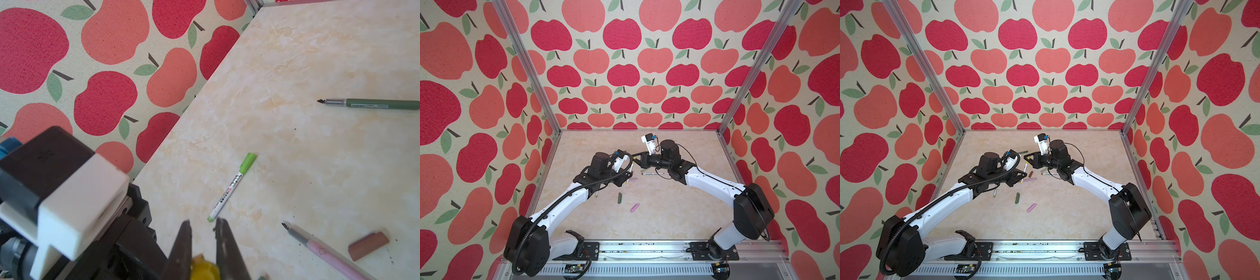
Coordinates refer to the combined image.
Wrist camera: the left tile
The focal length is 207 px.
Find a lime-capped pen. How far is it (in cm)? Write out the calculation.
Pixel: (233, 186)
Edges: (210, 222), (253, 154)
Size in the image = √((253 - 210)² + (222 - 154)²) = 80 px
Physical size ≈ 13.9 cm
Depth = focal length × physical size / size in the image = 207 × 13.9 / 80 = 36.0 cm
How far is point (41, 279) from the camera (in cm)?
11.9
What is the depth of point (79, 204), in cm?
8.3
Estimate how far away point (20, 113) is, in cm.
49.5
